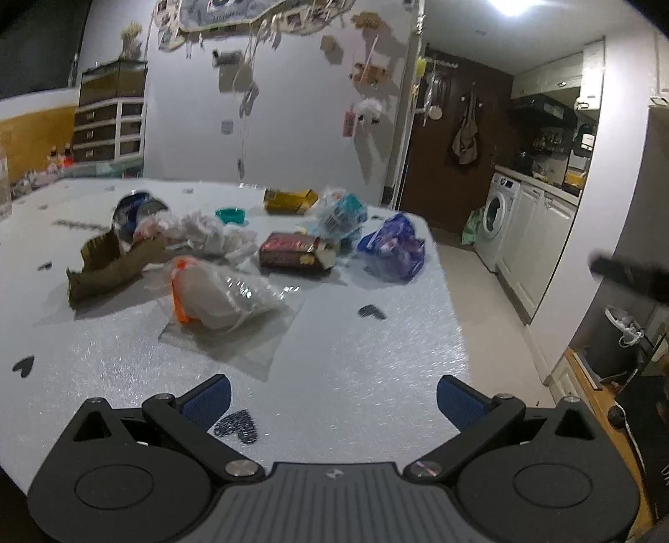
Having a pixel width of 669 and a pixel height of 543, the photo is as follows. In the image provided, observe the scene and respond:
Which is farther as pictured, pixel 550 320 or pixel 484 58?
pixel 484 58

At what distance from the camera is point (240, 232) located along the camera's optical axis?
36.3 cm

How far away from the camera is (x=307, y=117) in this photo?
1.03 metres

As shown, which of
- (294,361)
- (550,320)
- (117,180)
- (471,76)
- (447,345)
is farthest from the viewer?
(471,76)

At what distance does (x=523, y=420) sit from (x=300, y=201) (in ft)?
1.69

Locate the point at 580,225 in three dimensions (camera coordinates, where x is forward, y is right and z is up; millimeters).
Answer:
(1235, 1303, 419)

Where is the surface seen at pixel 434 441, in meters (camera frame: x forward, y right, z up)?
(0.182, 0.065, -0.089)

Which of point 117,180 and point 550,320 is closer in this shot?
point 117,180

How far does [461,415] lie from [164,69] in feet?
5.30

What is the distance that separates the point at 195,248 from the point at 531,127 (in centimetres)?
353.6

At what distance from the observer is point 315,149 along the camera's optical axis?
1.09 metres

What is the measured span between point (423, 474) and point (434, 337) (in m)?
0.24

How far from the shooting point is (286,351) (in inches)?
9.54

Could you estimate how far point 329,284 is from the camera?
341 mm

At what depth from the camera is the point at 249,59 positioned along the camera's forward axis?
921mm

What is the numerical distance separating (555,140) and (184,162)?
3.01 meters

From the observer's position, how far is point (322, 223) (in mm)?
430

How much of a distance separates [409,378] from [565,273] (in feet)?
5.42

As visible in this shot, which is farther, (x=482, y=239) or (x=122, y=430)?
(x=482, y=239)

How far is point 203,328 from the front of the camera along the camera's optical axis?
0.823ft

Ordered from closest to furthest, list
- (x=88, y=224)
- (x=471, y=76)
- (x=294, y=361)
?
(x=294, y=361), (x=88, y=224), (x=471, y=76)

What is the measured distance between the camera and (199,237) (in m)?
0.34

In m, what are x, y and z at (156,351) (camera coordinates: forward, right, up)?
(0.216, -0.139, -0.037)
